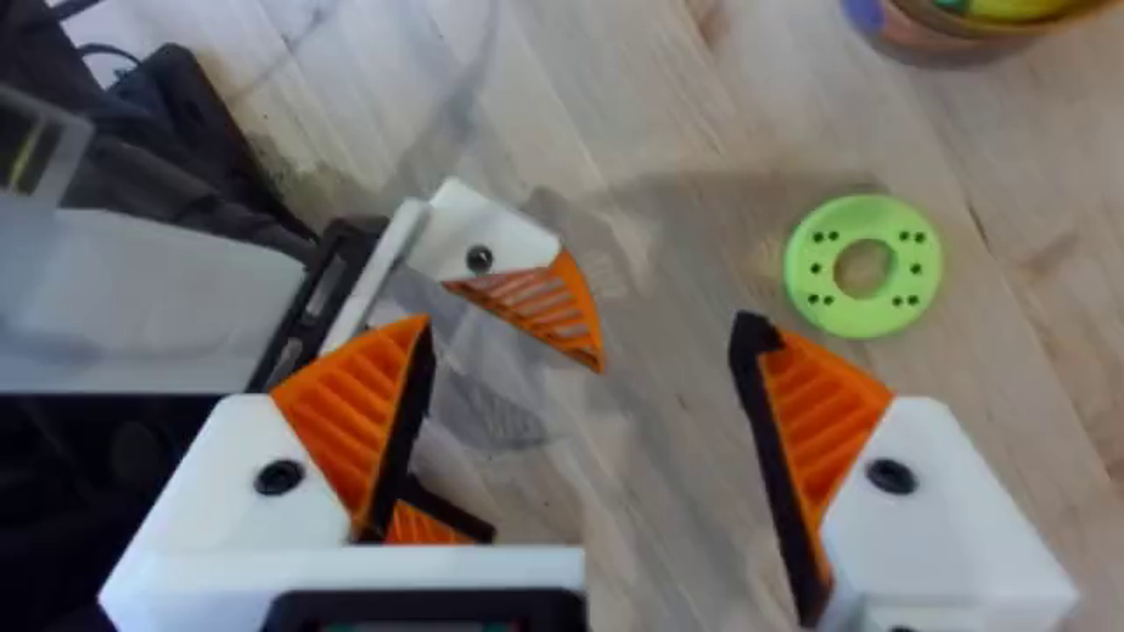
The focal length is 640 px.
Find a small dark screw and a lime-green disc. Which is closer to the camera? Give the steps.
Small dark screw: pixel (891, 476), depth ≈ 10.7 cm
Lime-green disc: pixel (856, 218), depth ≈ 37.7 cm
Comparison: 10.7 < 37.7
Answer: small dark screw
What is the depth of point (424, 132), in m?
0.419
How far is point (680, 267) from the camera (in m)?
0.415
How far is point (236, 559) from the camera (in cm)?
11.6
